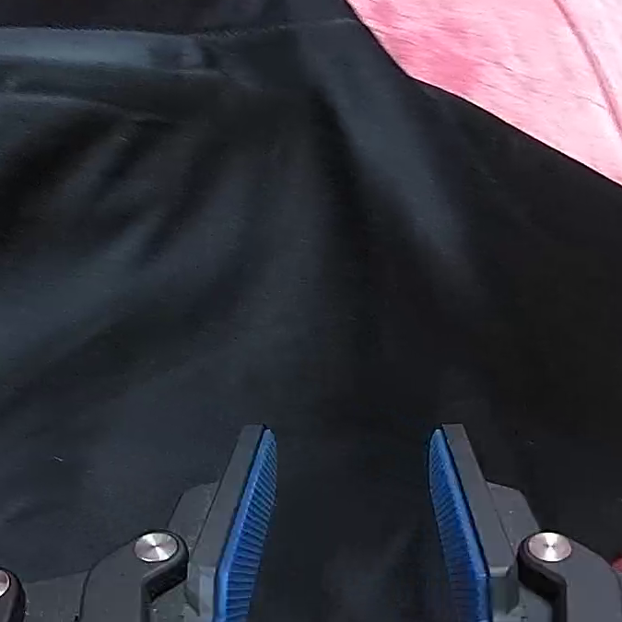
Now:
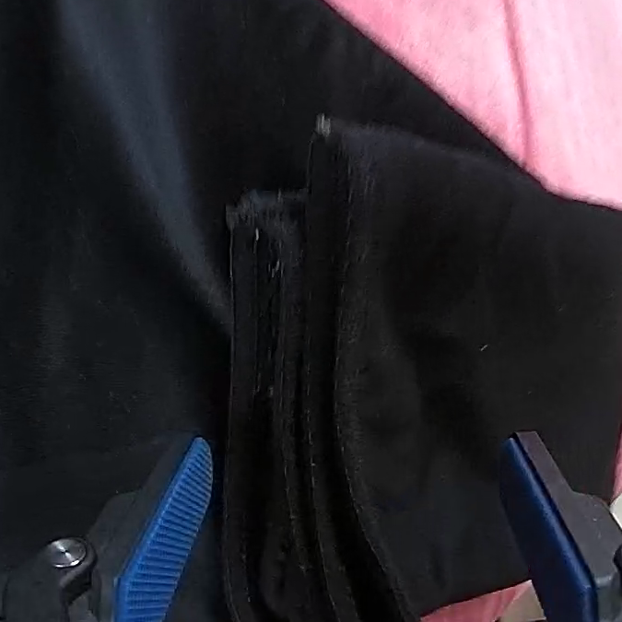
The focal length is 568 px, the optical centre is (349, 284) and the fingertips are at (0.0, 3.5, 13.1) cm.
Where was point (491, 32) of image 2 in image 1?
[596, 108]
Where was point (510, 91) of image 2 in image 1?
[621, 150]
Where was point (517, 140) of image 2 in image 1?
out of view
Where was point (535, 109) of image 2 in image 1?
out of view
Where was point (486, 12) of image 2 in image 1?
[587, 93]
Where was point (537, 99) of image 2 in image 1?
out of view
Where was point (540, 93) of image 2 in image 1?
out of view
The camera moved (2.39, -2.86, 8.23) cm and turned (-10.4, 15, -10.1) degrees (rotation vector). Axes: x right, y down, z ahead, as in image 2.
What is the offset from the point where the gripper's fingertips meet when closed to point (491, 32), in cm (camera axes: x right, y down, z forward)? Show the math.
Same point in image 1: (596, 108)
Lens distortion: too large to triangulate
Depth by eye ≈ 25.6 cm
Right of the camera ≈ 7.0 cm
Down from the camera ≈ -12.5 cm
Offset = (right, down, depth) - fingertips = (7.0, -12.5, 25.6) - (0.0, 3.5, 13.1) = (7.0, -16.0, 12.5) cm
Between the fingers? no
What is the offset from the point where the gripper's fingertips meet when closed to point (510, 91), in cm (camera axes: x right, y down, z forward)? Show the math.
Same point in image 1: (621, 150)
Lens distortion: too large to triangulate
Depth by eye ≈ 26.6 cm
Right of the camera ≈ 8.1 cm
Down from the camera ≈ -9.7 cm
Offset = (right, down, depth) - fingertips = (8.1, -9.7, 26.6) - (0.0, 3.5, 13.1) = (8.1, -13.2, 13.5) cm
Between the fingers? no
